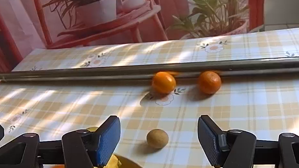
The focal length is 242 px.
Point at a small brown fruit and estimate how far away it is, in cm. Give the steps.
Position in the image: (157, 139)
Edges: (149, 131), (165, 146)
Apparent size = √((165 − 149)² + (146 − 131)²) = 22 px
Physical size ≈ 2.9 cm
Distance = focal length × physical size ÷ apparent size = 242 × 2.9 ÷ 22 = 31.9 cm
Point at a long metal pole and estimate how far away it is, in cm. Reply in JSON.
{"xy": [234, 65], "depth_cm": 38.0}
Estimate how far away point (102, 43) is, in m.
0.835
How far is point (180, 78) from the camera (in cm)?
41.8
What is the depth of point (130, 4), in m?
0.807
